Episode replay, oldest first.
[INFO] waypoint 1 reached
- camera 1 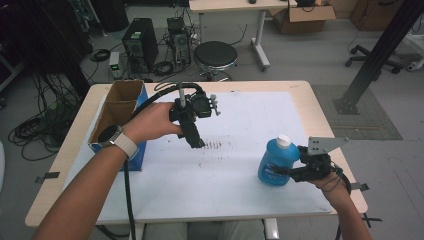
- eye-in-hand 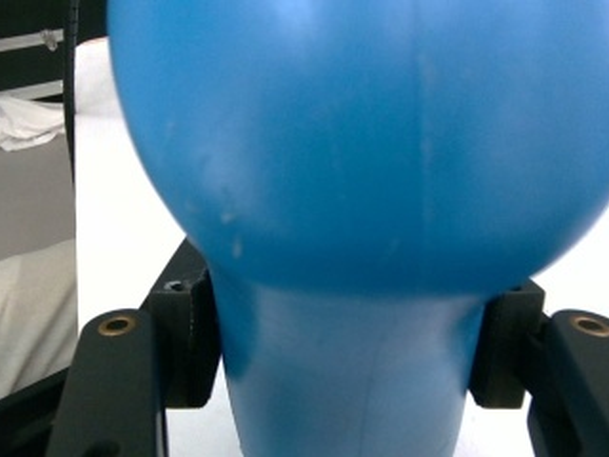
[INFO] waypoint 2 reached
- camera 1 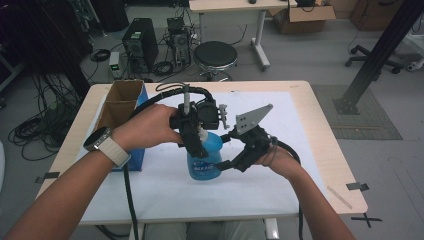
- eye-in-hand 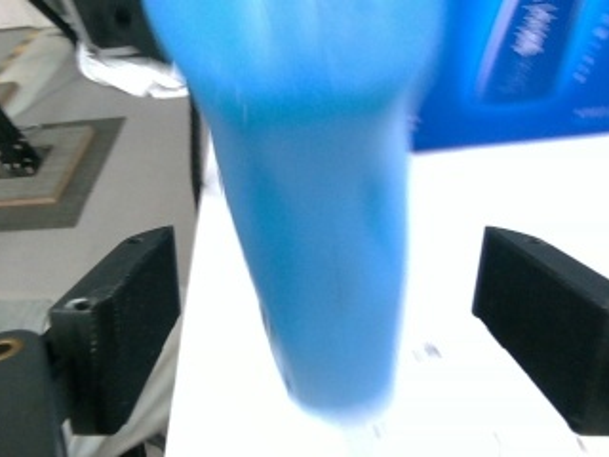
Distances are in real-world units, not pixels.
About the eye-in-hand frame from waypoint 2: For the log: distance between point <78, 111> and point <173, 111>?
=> Around 42.5 centimeters.
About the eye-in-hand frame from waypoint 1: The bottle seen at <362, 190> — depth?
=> Around 4.4 centimeters.
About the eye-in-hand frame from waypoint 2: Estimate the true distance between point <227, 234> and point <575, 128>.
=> Around 31.8 centimeters.
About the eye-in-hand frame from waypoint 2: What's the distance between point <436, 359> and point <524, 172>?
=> Around 19.1 centimeters.
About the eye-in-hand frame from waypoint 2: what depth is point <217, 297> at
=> Around 29.7 centimeters.
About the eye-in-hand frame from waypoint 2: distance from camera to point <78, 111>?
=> Around 167.4 centimeters.
